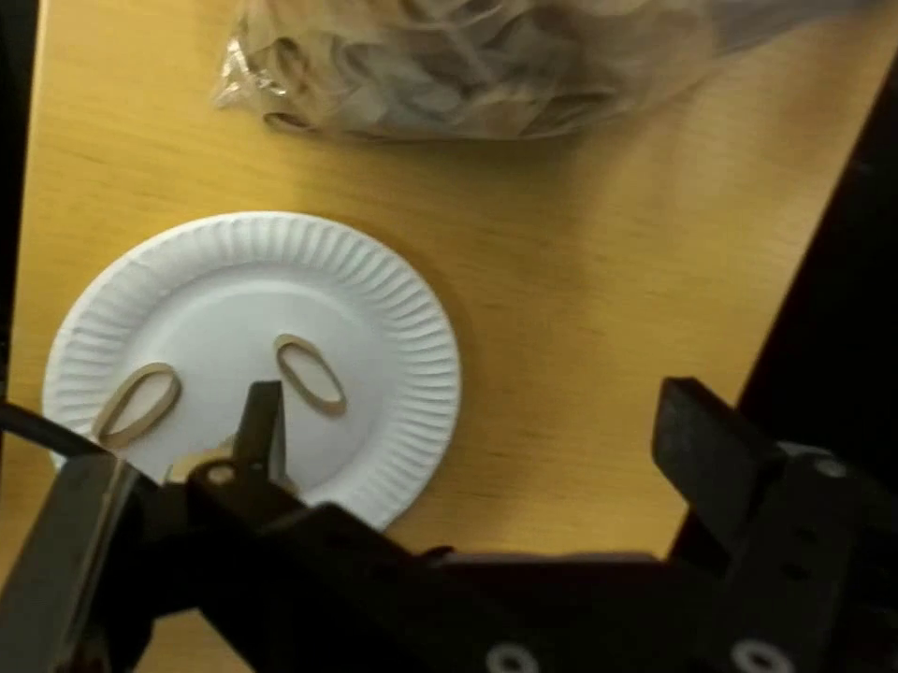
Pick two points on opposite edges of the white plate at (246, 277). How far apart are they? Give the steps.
Actual size ≈ 21.8 cm
Edge pixels: (70, 311), (460, 397)
Apparent size = √((460 − 70)² + (397 − 311)²) = 399 px
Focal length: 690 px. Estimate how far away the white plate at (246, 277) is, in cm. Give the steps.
Distance = focal length × actual size / apparent size = 690 × 21.8 / 399 = 37.7 cm
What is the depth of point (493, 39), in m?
0.200
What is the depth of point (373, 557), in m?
0.089
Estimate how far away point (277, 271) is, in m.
0.359
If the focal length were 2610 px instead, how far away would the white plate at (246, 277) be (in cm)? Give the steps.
Distance = focal length × actual size / apparent size = 2610 × 21.8 / 399 = 142.6 cm
